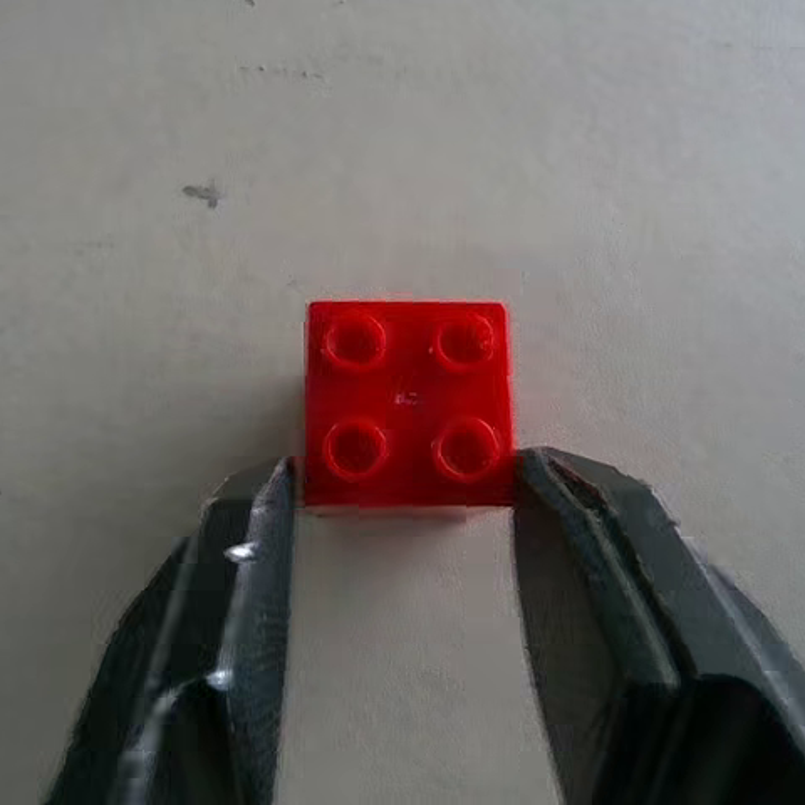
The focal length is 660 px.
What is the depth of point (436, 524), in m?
0.122
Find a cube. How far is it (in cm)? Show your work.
Position in the image: (410, 398)
Opposite edges: (306, 405), (512, 405)
Span in pixels = 512 − 306 = 206 px
Real span ≈ 3.0 cm
Distance = focal length × real span / span in pixels = 660 × 3.0 / 206 = 9.6 cm
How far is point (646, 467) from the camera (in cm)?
12.8
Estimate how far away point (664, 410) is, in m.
0.132
